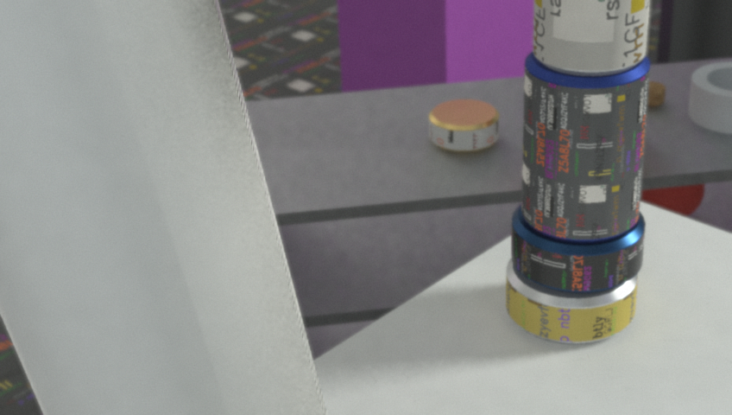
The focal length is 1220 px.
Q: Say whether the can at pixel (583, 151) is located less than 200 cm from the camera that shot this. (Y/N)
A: Y.
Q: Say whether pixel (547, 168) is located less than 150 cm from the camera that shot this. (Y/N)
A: Y.
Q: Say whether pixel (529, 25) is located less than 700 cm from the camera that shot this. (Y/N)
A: Y.
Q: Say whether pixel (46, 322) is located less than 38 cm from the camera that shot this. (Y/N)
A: Y.
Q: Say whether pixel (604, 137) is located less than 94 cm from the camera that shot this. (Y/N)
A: Y.
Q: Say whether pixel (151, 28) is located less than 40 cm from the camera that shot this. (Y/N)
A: Y.
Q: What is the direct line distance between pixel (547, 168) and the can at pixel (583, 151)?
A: approx 2.6 cm
